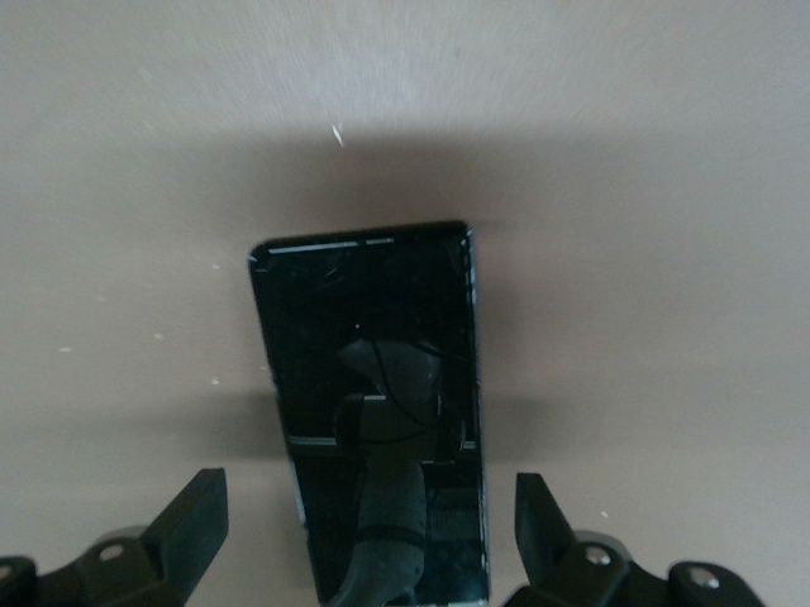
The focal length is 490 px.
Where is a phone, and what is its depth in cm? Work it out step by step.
Position in the image: (367, 312)
Edge pixels: (282, 424), (478, 412)
Span in the image = sqrt((478 - 282)**2 + (424 - 412)**2) = 196 px
Actual span ~ 6.7 cm
Depth = focal length * actual span / span in the image = 490 * 6.7 / 196 = 16.8 cm
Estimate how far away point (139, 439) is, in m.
0.19
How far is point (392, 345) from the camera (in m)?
0.16
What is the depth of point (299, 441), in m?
0.17
